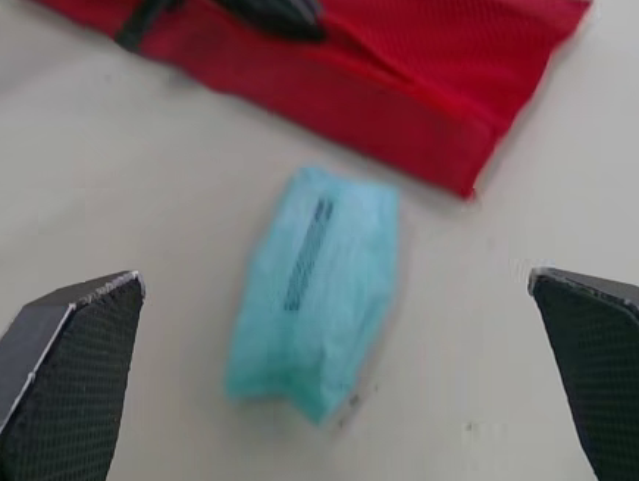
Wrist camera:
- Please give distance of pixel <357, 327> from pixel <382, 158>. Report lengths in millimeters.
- around 96 mm
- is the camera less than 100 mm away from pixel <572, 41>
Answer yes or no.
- no
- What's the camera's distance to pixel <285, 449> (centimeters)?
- around 17.8 cm
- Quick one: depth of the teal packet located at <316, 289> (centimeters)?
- around 18.9 cm
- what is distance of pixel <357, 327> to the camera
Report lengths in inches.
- around 7.4 in
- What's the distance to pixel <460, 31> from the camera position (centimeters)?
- around 31.6 cm
